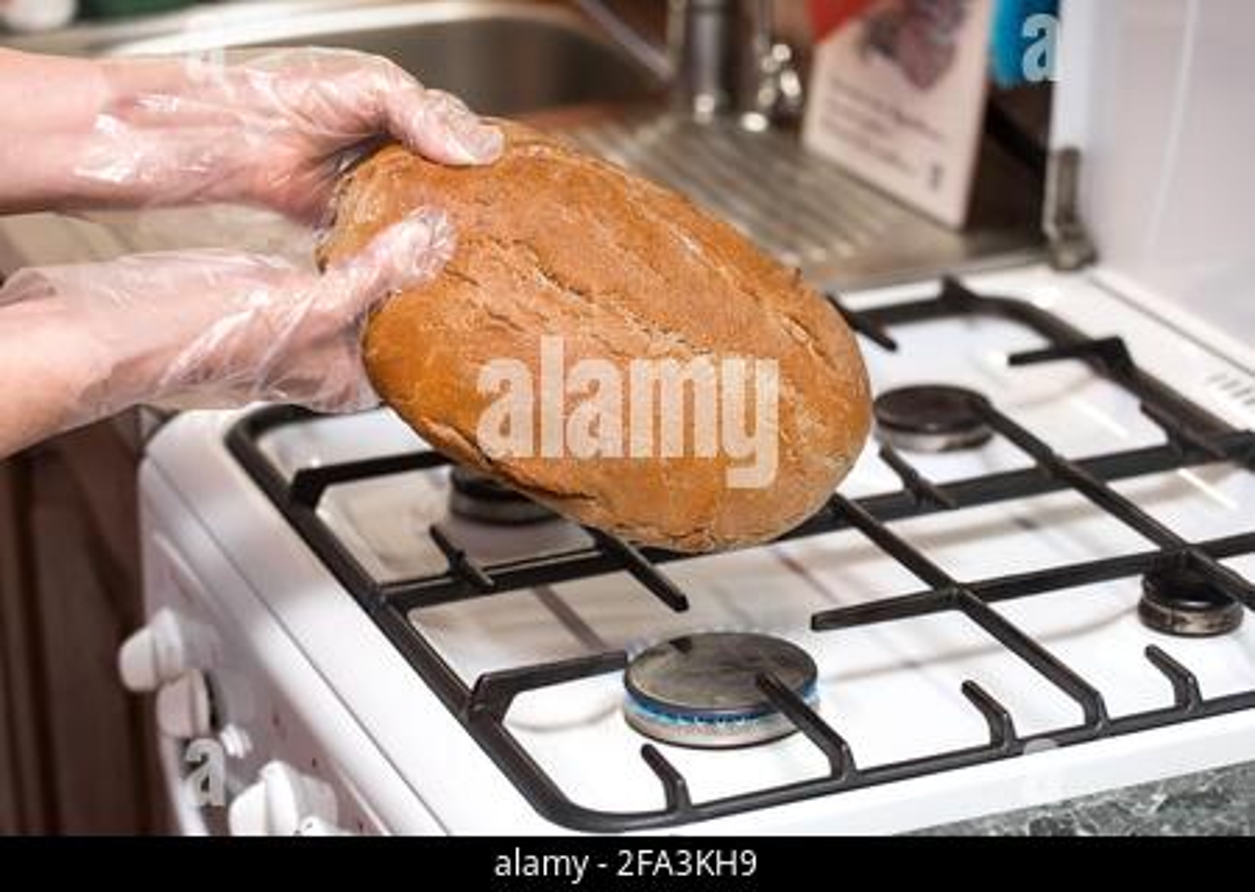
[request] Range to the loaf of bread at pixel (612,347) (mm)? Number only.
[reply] 1854
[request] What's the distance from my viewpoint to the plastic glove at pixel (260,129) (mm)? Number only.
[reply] 1993
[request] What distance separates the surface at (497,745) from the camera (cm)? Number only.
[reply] 183.2
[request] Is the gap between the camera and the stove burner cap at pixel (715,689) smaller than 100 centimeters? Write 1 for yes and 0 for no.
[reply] 0
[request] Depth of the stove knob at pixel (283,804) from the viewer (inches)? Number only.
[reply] 75.8
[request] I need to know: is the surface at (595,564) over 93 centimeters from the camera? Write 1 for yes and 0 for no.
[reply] 1
